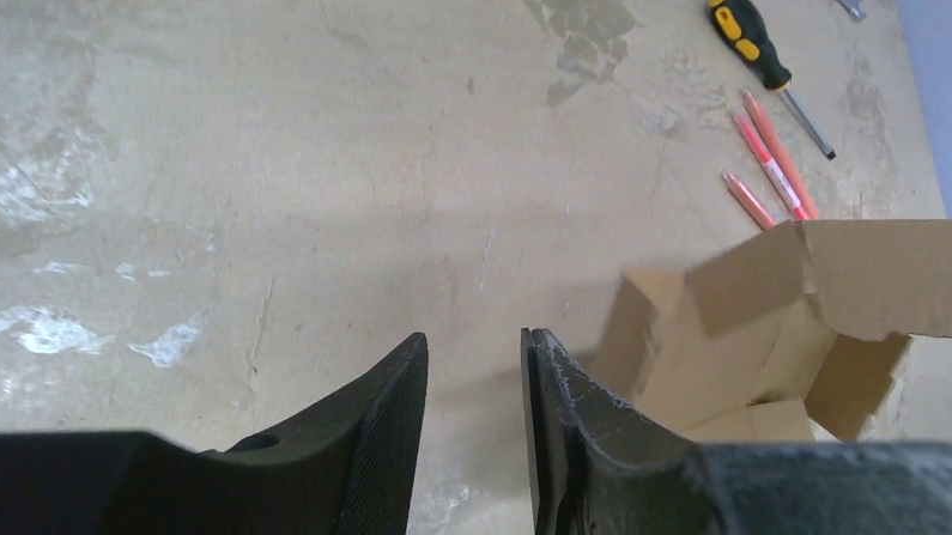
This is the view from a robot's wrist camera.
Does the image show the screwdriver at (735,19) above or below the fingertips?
above

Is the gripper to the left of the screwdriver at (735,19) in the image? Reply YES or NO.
YES

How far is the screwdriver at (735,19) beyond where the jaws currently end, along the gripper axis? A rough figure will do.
32 cm

